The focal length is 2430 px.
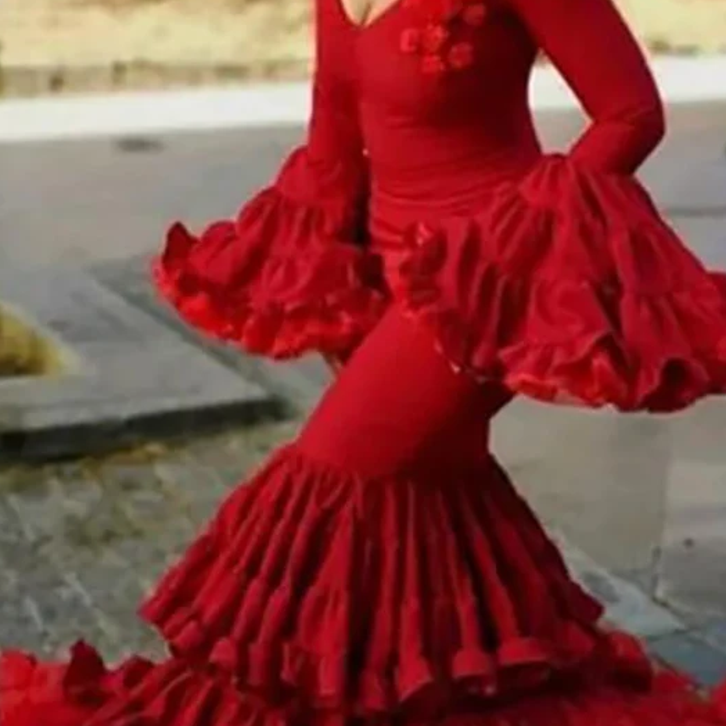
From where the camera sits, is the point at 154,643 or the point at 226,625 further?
the point at 154,643

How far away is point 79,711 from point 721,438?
395 centimetres

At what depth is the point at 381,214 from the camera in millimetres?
3492

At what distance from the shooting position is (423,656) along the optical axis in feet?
10.9

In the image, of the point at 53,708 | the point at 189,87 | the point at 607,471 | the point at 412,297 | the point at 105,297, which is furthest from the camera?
the point at 189,87

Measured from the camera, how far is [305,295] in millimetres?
3515

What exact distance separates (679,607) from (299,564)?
2443mm

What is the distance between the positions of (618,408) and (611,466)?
12.9 ft

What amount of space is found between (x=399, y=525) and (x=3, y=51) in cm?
1302

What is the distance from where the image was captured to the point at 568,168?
3.14 m

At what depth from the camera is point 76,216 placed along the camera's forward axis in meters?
11.1

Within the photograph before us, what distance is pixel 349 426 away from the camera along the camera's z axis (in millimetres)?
3404

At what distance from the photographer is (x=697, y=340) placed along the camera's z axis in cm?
306

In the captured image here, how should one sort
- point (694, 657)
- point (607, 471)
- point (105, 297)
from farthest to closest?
1. point (105, 297)
2. point (607, 471)
3. point (694, 657)

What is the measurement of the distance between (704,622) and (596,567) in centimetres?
46

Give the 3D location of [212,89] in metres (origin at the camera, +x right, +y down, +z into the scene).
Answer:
(-1.00, -1.83, 16.27)

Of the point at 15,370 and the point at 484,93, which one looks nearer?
the point at 484,93

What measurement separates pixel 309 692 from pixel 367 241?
68cm

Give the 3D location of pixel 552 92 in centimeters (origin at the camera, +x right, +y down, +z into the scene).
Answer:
(119, -171, 1533)

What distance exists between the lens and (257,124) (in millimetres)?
14382

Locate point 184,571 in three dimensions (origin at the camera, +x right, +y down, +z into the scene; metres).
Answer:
(-0.26, 0.30, 3.54)

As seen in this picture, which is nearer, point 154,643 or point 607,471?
point 154,643

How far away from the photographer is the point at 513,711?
3.44m
